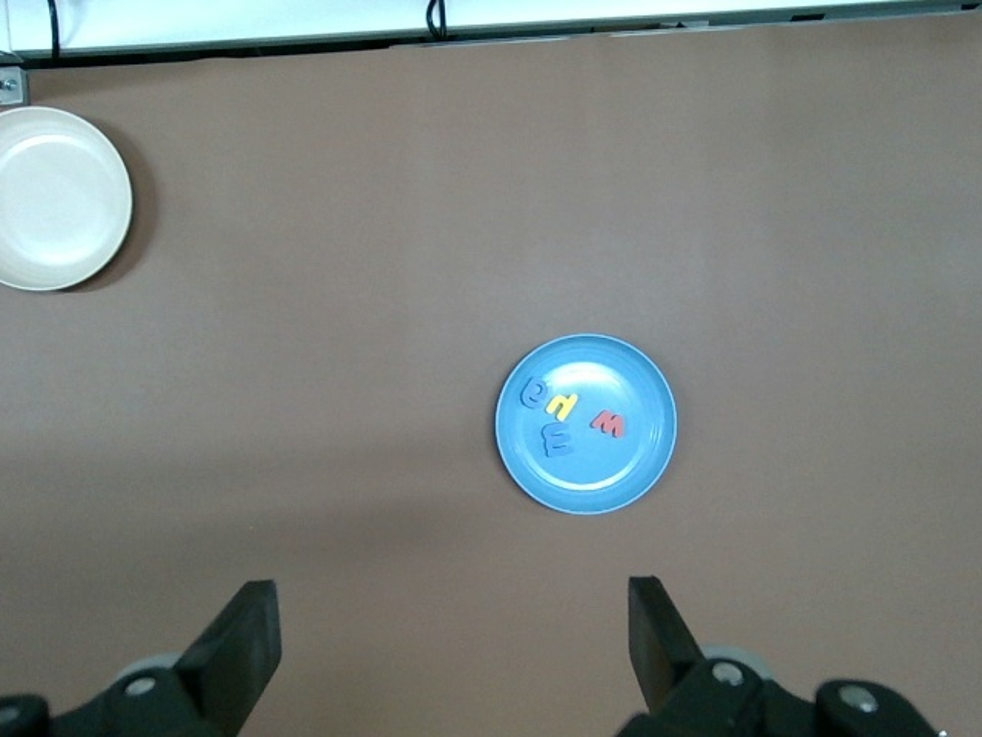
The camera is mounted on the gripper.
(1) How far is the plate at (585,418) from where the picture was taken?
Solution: Around 663 millimeters.
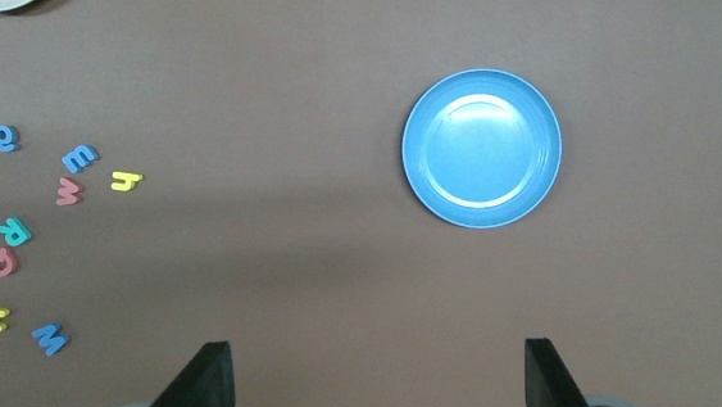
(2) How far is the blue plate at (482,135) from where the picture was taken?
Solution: Around 629 millimeters.
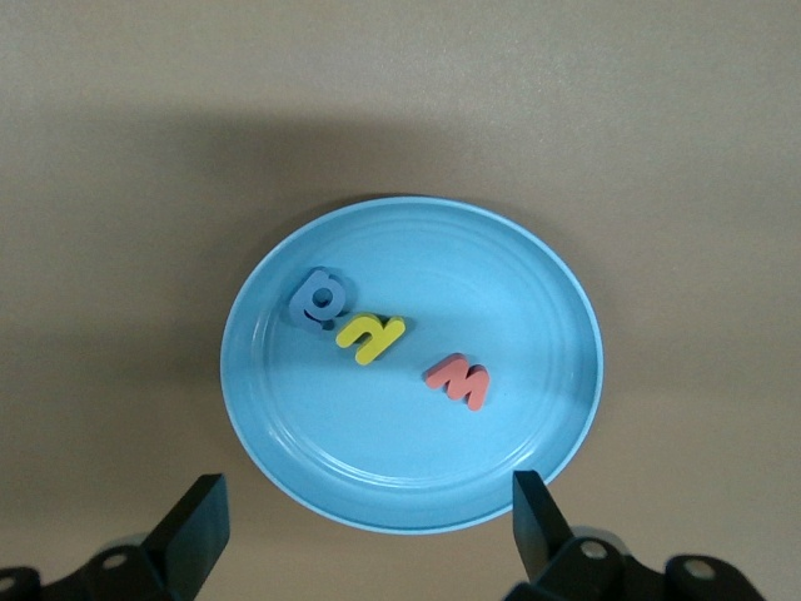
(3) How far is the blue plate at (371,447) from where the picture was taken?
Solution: Around 285 millimeters.
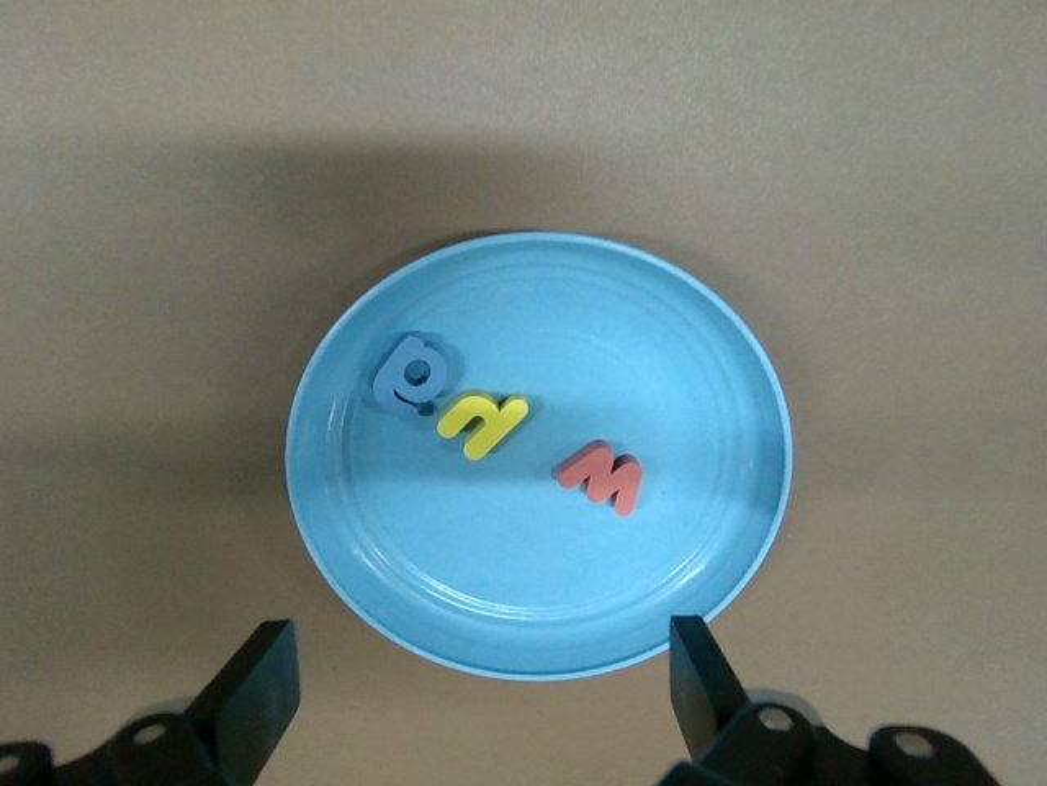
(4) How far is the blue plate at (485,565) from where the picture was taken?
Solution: Around 283 millimeters.
